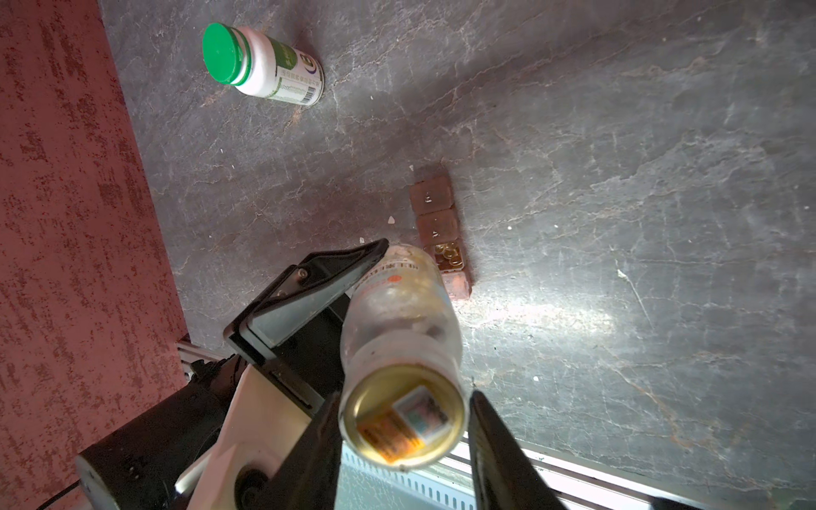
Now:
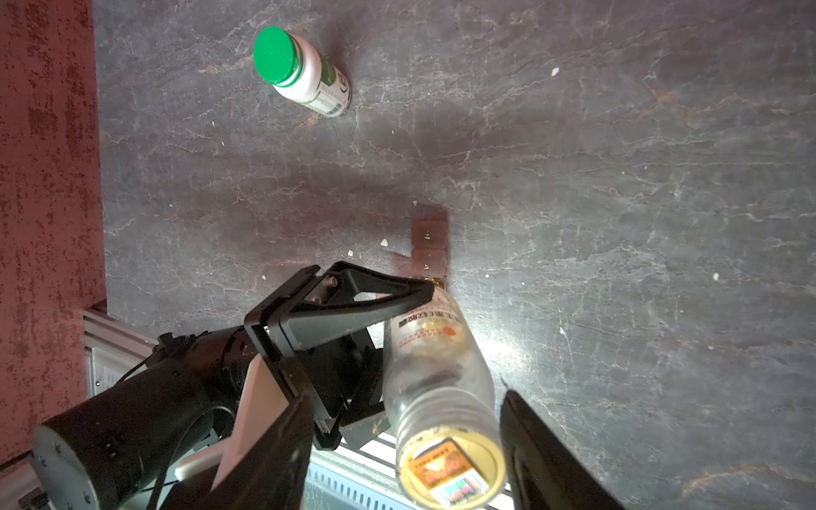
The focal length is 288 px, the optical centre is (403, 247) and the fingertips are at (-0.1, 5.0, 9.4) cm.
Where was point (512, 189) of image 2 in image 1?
[517, 114]
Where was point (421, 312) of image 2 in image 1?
[373, 271]
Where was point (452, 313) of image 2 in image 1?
[409, 261]
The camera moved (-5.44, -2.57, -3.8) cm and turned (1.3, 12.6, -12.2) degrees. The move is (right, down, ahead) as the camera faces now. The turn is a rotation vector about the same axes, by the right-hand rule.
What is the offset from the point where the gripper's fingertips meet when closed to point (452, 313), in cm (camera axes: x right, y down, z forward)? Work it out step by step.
In image 1: (409, 261)
Lens distortion: small
With the camera's turn undone = (409, 261) rotated by (-1.3, -12.6, 12.2) degrees = (341, 262)
Parallax in x = 341 − 452 = -111 px
Pixels from centre = 341 − 403 = -62 px
Depth = (focal length × move right − pixels from centre × move ahead) ÷ parallax = (288 × (-5.44) − (-62) × (-3.8)) ÷ (-111) = (-1566.72 − 235.6) ÷ (-111) = -1802.32 ÷ (-111) = 16.2 cm
Right of the camera ≈ 2.8 cm
Down from the camera ≈ 3.5 cm
From the fingertips = (right, down, depth) − fingertips = (2.8, 3.5, 16.2) − (-0.1, 5.0, 9.4) = (2.9, -1.5, 6.8) cm
Between the fingers? no
